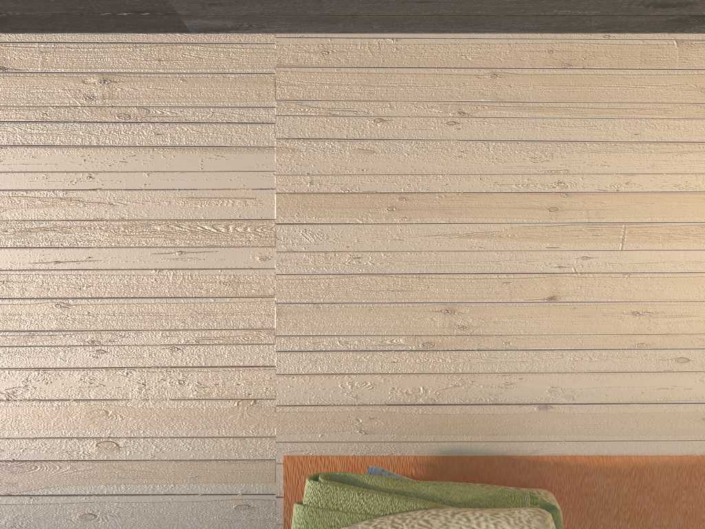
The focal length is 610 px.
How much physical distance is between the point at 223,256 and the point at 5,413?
0.40 m

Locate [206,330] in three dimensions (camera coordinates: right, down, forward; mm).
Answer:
(-217, 98, 910)

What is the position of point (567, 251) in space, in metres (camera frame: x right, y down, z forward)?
(0.32, -0.02, 0.91)

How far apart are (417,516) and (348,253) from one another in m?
0.37

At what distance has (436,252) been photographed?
91cm

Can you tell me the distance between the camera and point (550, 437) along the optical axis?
0.91 m

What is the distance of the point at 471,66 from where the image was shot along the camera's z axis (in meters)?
0.91

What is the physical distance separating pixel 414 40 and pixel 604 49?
0.28m

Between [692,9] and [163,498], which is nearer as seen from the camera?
[692,9]

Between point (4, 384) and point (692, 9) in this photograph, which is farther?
point (4, 384)

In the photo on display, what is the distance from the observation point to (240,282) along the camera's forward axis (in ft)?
2.99

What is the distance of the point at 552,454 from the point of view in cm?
91

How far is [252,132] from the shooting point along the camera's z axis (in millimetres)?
910

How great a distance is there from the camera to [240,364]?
0.91 m

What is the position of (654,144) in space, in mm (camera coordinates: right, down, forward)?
(450, -179, 910)

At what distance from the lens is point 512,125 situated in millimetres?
911

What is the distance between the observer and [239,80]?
0.91m

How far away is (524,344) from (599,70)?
423 mm

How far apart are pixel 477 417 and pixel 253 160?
509 mm

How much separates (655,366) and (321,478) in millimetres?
519
